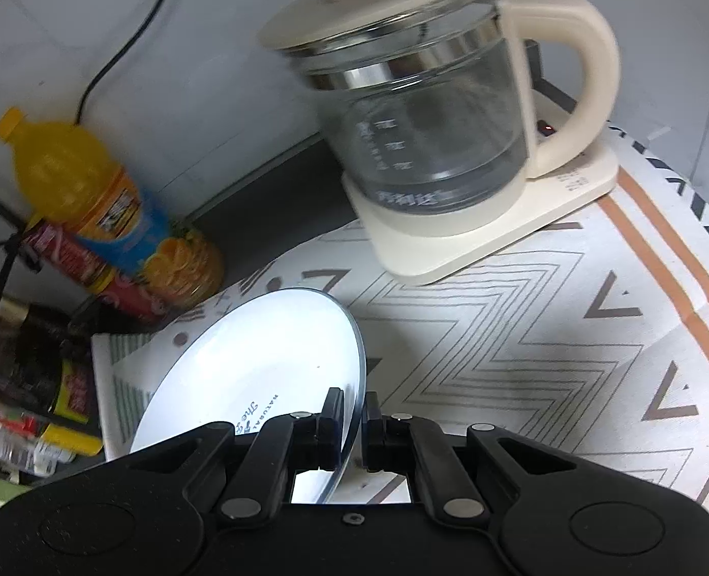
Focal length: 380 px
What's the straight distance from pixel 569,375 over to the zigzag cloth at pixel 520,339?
4.4 cm

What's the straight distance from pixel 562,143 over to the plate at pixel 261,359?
24.8 cm

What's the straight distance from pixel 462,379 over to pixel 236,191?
30.0 cm

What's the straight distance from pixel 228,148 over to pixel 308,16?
21.3 cm

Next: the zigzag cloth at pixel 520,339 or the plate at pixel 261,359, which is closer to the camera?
the plate

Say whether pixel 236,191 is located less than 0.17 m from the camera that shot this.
no

